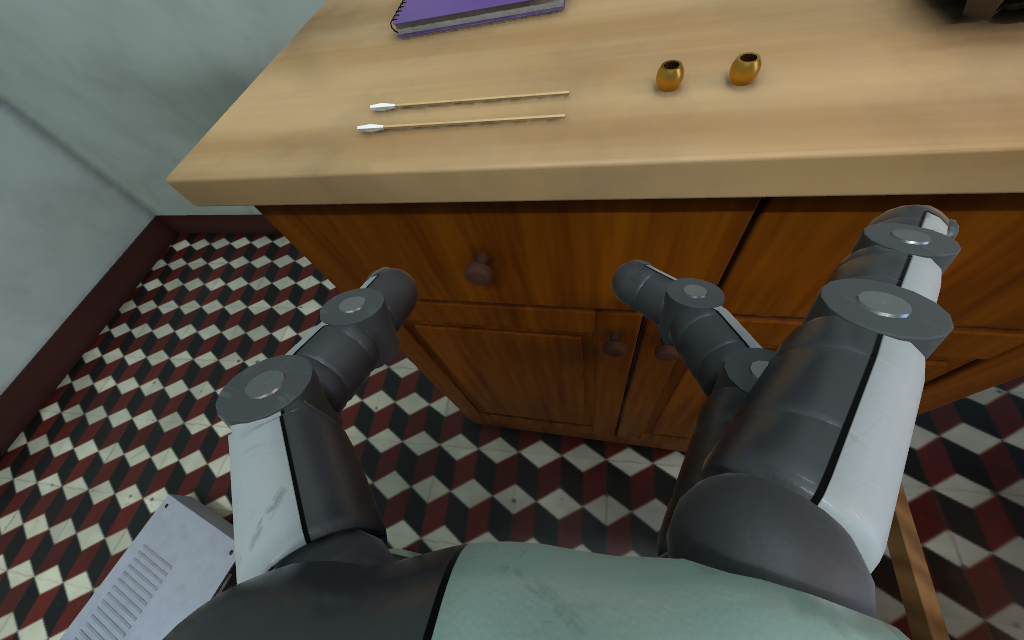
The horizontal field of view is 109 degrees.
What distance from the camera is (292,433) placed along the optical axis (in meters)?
0.075

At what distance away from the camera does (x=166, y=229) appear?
5.006 ft

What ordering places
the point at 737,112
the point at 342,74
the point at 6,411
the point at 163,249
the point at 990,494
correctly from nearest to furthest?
the point at 737,112 → the point at 342,74 → the point at 990,494 → the point at 6,411 → the point at 163,249

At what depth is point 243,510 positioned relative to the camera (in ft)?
0.215

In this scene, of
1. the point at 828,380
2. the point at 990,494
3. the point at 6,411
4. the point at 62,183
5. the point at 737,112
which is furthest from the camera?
the point at 62,183

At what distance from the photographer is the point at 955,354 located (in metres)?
0.328

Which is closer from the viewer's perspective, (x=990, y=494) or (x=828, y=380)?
(x=828, y=380)

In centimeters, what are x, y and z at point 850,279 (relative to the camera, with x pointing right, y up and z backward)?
(6.4, 0.8, -6.9)

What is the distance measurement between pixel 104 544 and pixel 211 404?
15.14 inches

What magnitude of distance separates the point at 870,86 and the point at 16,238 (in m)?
1.976

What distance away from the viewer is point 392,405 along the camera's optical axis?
0.990 m

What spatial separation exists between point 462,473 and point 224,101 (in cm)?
113.8

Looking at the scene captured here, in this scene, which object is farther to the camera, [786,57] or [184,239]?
[184,239]

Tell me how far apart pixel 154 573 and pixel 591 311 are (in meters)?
1.124

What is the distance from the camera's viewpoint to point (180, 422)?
1085mm

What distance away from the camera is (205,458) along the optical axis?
39.78 inches

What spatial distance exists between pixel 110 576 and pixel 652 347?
49.46 inches

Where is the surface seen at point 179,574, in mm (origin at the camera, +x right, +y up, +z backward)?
(-722, -552, -801)

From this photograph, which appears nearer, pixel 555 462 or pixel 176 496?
pixel 555 462

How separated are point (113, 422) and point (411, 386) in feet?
3.154

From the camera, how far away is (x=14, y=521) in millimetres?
1018

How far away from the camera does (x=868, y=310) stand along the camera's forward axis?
0.062 m

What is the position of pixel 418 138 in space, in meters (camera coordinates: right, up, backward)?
(-0.062, 0.121, -0.246)
